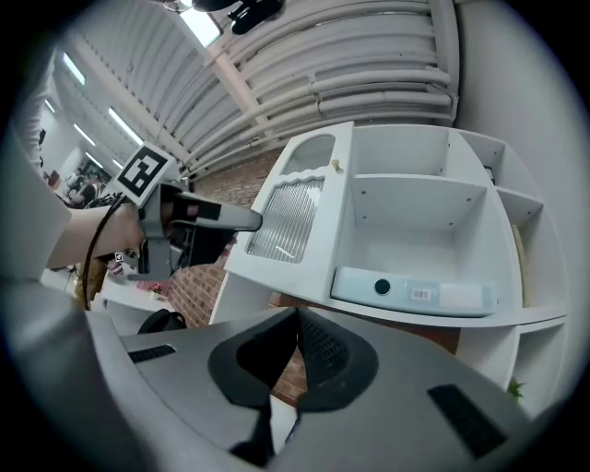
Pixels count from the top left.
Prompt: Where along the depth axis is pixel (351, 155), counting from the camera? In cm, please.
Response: 41.0

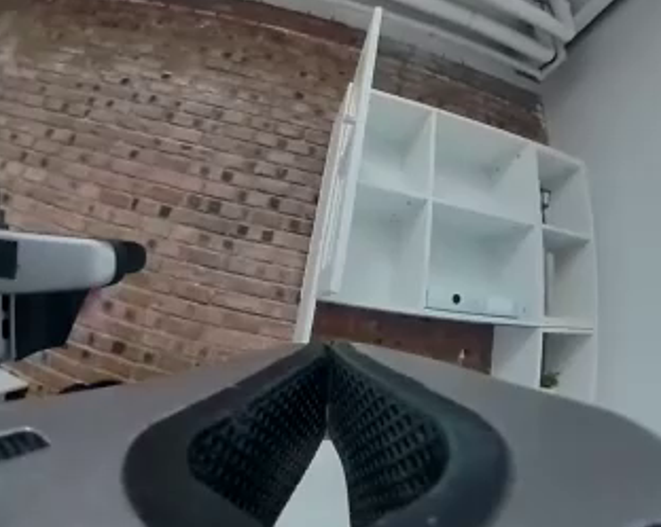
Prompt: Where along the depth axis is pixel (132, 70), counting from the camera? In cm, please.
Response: 109.0

